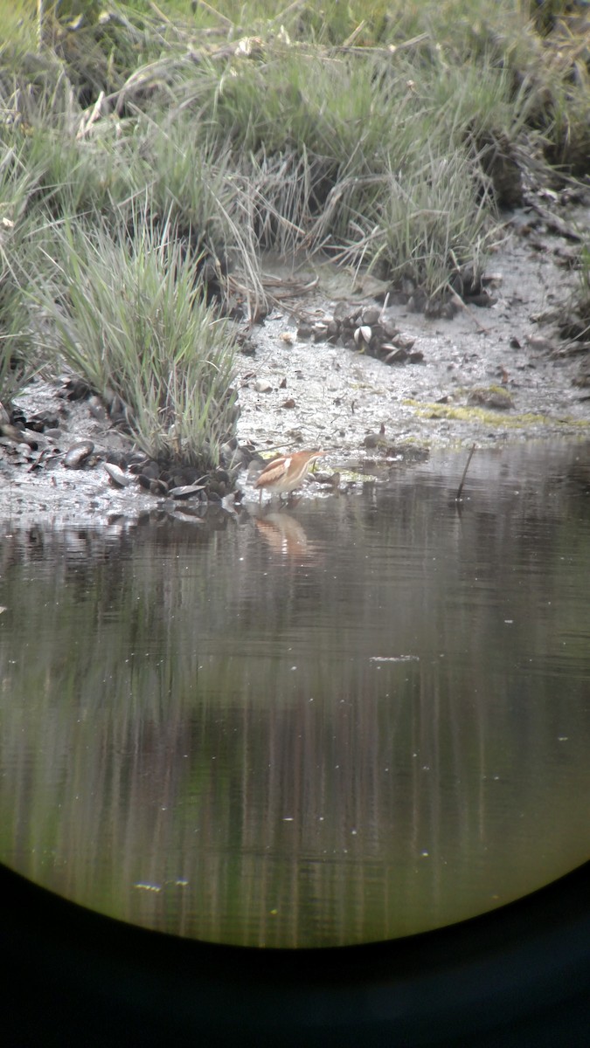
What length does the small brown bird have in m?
0.26 meters
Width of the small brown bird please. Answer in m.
0.11 meters
